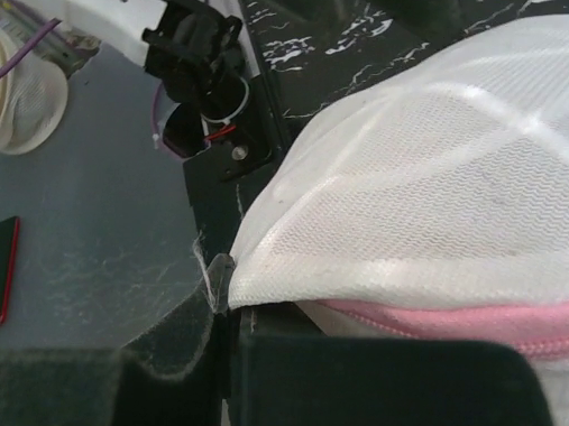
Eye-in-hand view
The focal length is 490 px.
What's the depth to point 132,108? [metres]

0.668 metres.

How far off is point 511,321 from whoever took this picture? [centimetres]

8.5 centimetres.

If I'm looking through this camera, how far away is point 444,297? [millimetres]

88 millimetres.

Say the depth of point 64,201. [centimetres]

65.8 centimetres.

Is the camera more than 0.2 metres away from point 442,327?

No.

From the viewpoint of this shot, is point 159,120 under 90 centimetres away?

Yes.

